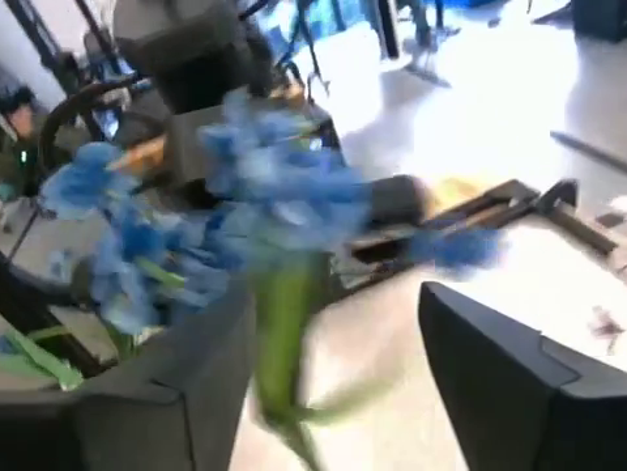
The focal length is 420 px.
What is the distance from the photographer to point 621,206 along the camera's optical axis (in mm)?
279

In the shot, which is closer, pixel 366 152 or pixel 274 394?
pixel 274 394

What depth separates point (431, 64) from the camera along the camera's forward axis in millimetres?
3806

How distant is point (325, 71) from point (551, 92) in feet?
7.45

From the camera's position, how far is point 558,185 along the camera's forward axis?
673 mm

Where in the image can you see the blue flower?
(264, 185)

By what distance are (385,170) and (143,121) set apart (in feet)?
4.81

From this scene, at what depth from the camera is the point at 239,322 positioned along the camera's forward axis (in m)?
0.08

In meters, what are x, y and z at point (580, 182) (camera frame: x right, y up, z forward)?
(1.276, 0.253, 2.025)

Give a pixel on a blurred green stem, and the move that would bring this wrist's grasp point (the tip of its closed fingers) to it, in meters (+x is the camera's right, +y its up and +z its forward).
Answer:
(285, 342), offset (-0.022, -0.030, 0.081)

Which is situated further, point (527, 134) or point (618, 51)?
point (618, 51)

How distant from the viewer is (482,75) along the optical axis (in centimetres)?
329.3

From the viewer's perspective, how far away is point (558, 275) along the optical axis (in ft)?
1.91

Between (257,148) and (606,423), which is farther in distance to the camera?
(257,148)

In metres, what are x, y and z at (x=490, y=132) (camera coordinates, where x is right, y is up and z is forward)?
(1.092, 0.634, 2.616)

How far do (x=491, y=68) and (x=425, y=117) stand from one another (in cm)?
84.4

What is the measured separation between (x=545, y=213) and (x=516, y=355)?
2.289 feet

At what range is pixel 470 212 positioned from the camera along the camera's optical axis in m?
0.72

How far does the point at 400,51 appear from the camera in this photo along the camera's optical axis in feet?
13.49
